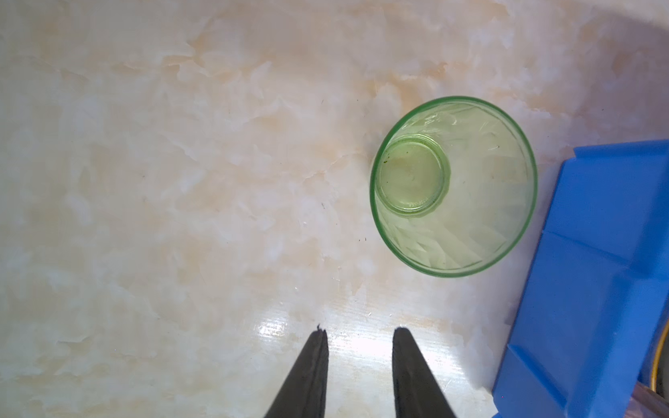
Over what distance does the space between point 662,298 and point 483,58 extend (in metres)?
0.18

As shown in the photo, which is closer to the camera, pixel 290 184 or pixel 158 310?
pixel 290 184

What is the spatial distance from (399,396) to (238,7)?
0.24 metres

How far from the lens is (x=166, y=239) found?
23.1cm

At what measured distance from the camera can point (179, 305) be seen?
0.24 m

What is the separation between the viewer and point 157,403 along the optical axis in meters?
0.26

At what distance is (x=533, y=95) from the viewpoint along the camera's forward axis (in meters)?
0.20

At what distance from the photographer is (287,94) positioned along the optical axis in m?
0.21

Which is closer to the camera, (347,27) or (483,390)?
(347,27)

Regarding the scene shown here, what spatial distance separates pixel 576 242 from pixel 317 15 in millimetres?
244

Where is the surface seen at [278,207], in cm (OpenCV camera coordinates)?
(-4.4, -0.2, 22.3)

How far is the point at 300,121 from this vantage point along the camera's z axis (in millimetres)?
211

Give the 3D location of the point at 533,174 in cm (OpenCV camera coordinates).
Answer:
(9.7, -1.6, 12.3)

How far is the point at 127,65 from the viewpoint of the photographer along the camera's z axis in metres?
0.21

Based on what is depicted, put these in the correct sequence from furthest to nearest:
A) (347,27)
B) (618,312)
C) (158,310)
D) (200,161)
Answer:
1. (158,310)
2. (200,161)
3. (347,27)
4. (618,312)

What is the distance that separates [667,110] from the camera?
19.8 cm

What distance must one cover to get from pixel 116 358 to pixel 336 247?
0.20 m

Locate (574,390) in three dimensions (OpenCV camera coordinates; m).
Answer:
(0.137, 0.097, 0.146)

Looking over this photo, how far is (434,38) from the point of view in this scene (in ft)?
0.65

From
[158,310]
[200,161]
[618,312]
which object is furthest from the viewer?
[158,310]

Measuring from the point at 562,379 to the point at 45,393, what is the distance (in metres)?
0.40

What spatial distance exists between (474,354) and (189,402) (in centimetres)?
25.5

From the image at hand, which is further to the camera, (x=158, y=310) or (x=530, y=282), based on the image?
(x=158, y=310)
